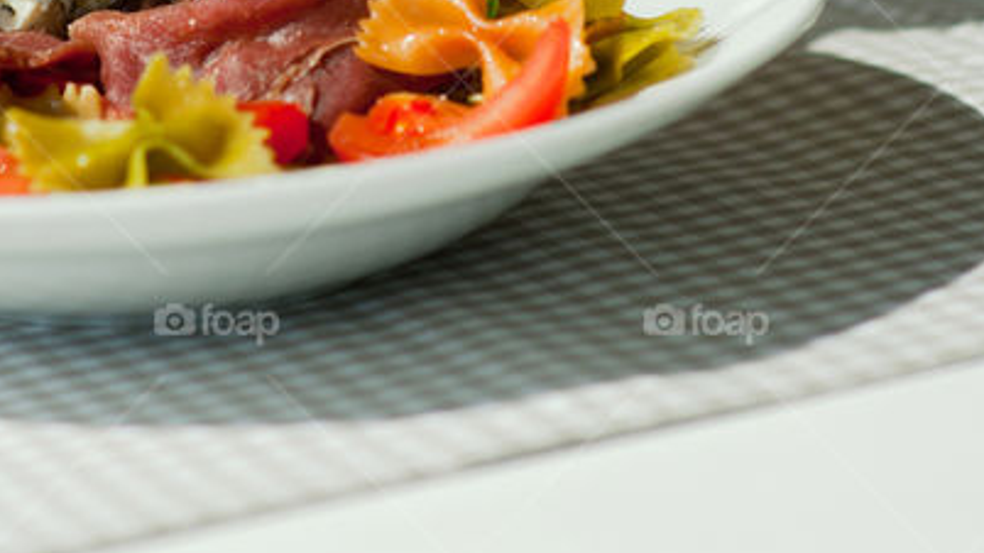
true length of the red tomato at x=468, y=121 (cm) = 4.9
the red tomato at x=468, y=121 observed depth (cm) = 62.2
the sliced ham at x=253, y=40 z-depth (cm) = 65.4
